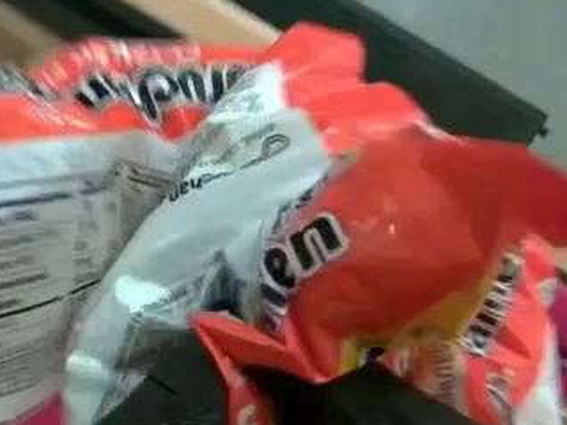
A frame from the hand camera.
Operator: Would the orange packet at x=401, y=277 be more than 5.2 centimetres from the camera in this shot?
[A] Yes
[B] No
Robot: [A]
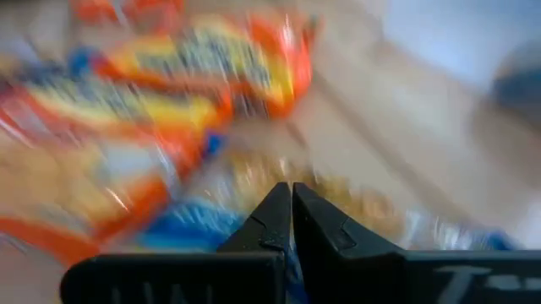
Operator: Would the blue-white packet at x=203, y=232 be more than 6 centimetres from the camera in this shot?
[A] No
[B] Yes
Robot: [B]
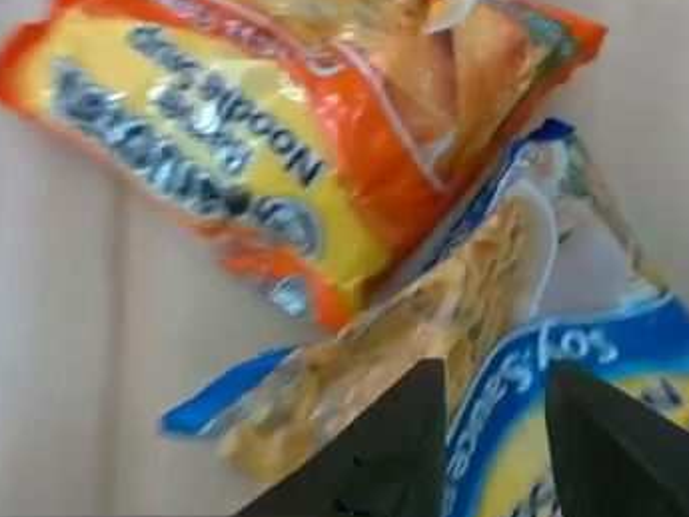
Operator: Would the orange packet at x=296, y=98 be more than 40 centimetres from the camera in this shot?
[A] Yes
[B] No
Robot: [B]
